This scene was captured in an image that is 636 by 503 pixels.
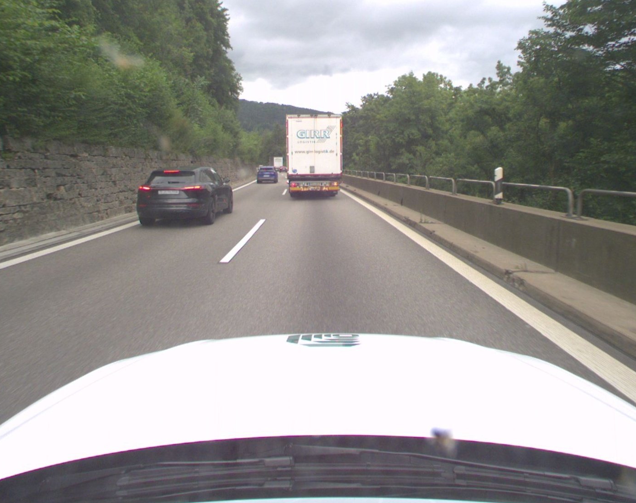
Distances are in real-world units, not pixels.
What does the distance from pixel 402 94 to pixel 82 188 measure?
1223 inches

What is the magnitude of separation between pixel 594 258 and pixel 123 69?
16905 mm

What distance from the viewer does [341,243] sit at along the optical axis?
9072 mm

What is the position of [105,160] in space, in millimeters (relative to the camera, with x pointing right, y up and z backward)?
(-6716, 2831, -13677)

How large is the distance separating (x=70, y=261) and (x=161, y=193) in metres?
3.10

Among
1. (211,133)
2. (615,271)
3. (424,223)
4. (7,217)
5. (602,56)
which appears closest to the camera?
(615,271)

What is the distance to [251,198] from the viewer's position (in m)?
22.6

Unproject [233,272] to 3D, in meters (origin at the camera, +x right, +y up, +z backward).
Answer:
(-1.26, -0.28, -6.75)

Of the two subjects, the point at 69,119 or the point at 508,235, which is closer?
the point at 508,235

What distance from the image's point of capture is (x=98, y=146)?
13.5 m

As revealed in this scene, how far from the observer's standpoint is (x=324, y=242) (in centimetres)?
919

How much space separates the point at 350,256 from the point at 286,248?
145cm

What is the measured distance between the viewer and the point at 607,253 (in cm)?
500

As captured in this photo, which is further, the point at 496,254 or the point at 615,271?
the point at 496,254

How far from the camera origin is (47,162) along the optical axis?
10.6 metres

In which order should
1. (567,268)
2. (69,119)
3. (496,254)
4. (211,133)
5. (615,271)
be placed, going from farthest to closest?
1. (211,133)
2. (69,119)
3. (496,254)
4. (567,268)
5. (615,271)

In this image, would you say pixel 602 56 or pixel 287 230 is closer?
pixel 287 230

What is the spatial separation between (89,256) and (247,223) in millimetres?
4896

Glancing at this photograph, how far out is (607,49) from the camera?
12004mm

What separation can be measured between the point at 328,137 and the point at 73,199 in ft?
35.8

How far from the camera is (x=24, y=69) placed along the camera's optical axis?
31.8ft

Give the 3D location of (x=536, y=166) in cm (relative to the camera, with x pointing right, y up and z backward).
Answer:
(873, 337, -1740)

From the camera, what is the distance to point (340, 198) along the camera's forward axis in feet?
70.6
